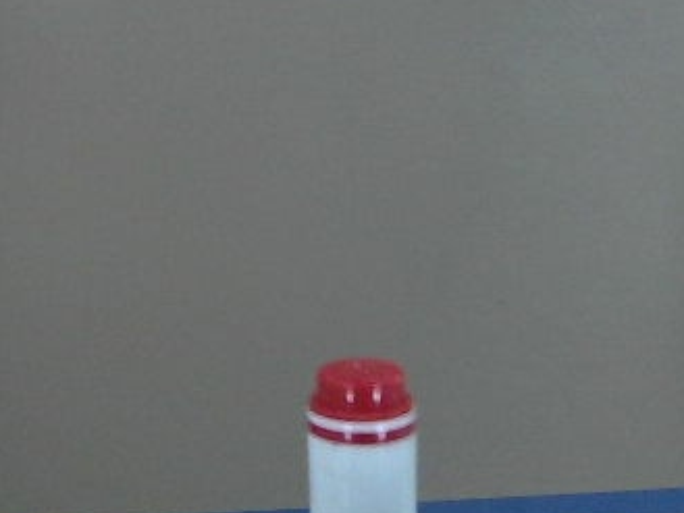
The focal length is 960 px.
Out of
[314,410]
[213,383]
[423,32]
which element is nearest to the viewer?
[314,410]

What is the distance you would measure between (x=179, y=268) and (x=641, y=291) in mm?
182

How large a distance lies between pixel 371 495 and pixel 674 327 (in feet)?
0.91

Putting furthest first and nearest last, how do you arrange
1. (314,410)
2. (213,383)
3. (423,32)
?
1. (423,32)
2. (213,383)
3. (314,410)

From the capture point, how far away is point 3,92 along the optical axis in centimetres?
35.0

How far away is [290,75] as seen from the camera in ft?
1.23

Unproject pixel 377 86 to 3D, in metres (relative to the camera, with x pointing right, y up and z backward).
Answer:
(0.014, 0.068, -0.380)

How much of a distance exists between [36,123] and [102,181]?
0.108ft

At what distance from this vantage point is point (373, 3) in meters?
0.38

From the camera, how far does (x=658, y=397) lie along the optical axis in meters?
0.39

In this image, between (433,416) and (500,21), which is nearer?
(433,416)

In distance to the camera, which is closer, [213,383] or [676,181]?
[213,383]

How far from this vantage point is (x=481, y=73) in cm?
38.9

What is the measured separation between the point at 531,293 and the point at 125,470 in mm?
166

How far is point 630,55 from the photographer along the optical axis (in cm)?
40.3

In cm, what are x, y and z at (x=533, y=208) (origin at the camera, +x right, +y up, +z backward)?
(7.6, 1.9, -38.6)

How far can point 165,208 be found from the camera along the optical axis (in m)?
0.36

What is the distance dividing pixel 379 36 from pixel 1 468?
215mm

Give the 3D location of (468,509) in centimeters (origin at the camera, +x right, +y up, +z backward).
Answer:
(4.6, -9.3, -36.7)

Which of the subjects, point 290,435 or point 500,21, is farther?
point 500,21

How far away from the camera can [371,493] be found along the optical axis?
0.14 metres

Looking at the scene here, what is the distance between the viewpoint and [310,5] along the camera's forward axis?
37.9cm
